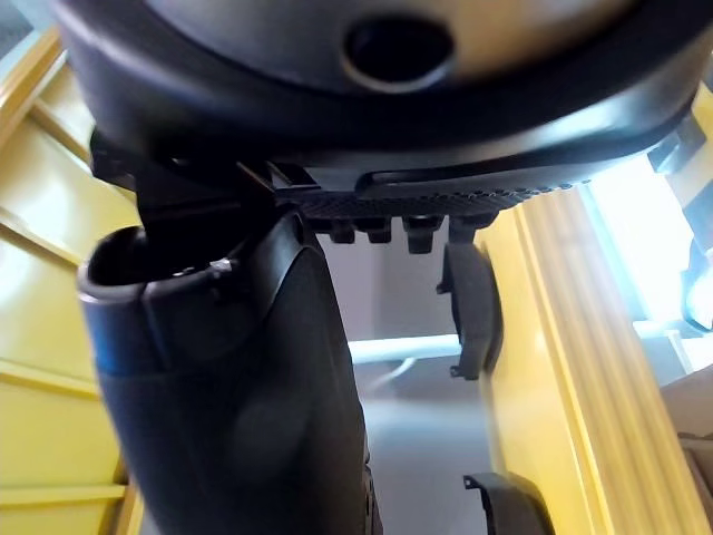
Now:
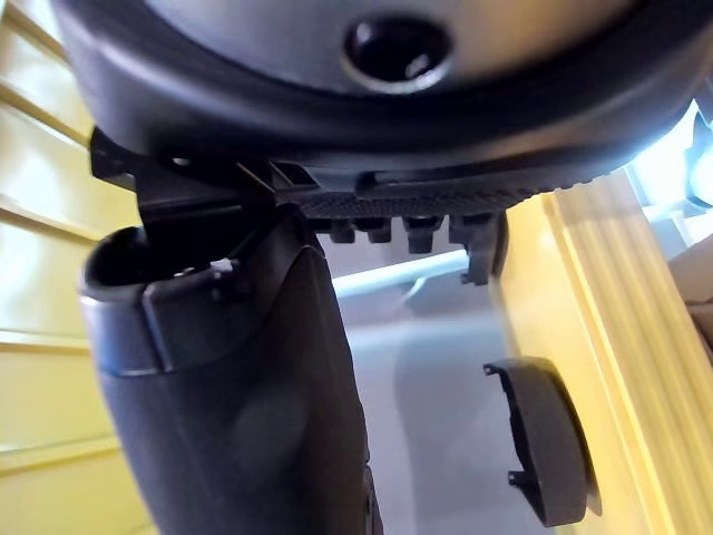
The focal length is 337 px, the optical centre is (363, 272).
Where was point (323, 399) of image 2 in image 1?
on the gripper
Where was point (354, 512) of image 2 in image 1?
on the gripper
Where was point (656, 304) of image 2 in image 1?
[652, 452]
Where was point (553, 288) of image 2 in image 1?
[543, 409]
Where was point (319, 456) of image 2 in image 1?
on the gripper
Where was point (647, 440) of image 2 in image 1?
out of view
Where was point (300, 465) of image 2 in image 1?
on the gripper
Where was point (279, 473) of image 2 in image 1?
on the gripper
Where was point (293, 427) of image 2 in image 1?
on the gripper
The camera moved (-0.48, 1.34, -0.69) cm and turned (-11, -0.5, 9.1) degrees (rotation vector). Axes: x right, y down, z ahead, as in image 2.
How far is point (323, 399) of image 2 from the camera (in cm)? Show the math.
In image 1: it moves with the camera, so can't triangulate
Depth by eye ≈ 6.9 cm
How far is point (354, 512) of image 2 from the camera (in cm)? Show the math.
In image 1: it moves with the camera, so can't triangulate
Depth by eye ≈ 7.6 cm
